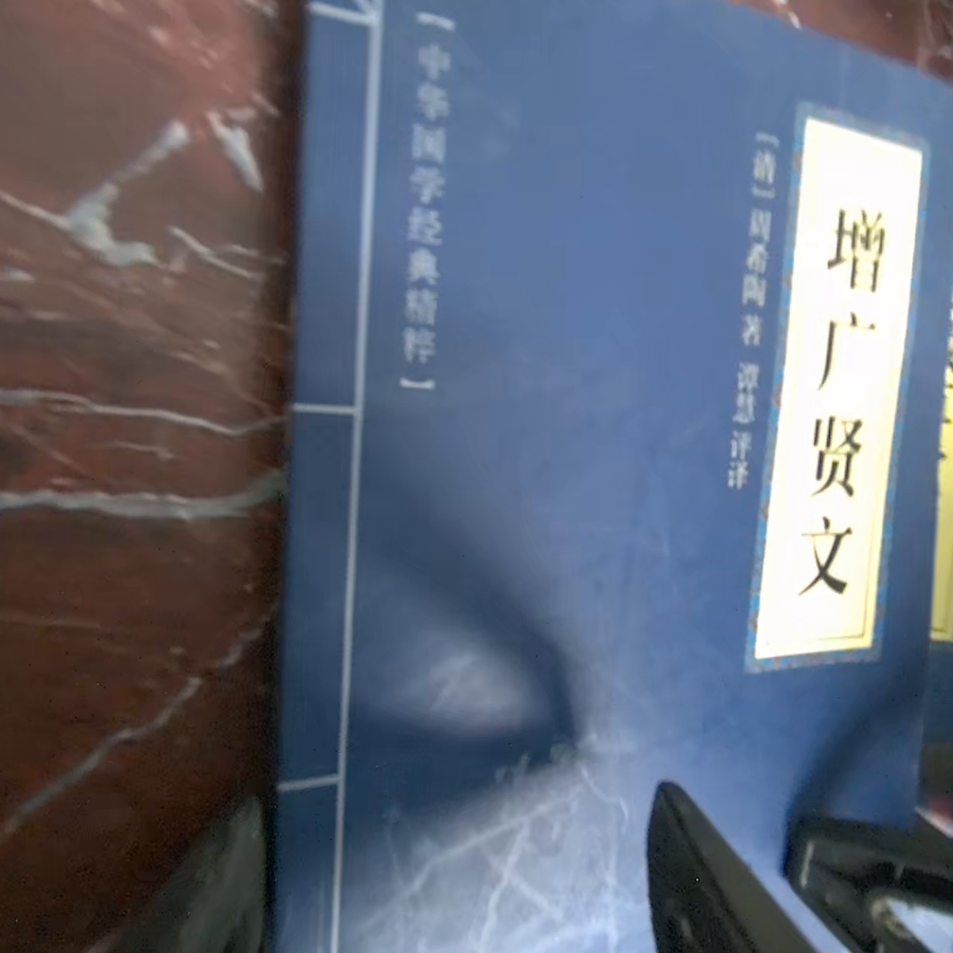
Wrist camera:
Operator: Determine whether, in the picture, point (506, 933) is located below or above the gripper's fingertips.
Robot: Point (506, 933) appears below the gripper's fingertips in the picture.
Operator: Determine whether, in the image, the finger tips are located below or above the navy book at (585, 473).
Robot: The finger tips appear below the navy book at (585, 473) in the image.
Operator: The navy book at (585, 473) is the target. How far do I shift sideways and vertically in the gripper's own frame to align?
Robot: It's 0.8 in to the right and 1.5 in up in the gripper's frame.
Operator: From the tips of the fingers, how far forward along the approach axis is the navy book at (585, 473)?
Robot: Roughly 1.1 in.
